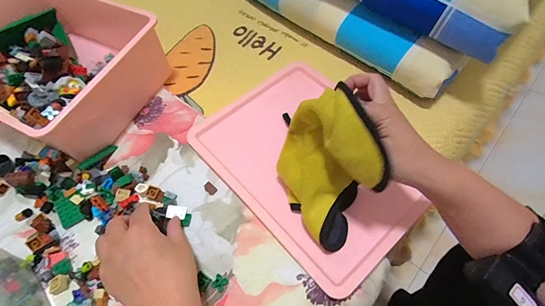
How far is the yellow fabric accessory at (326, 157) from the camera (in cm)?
34.4
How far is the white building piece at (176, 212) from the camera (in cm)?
40.9
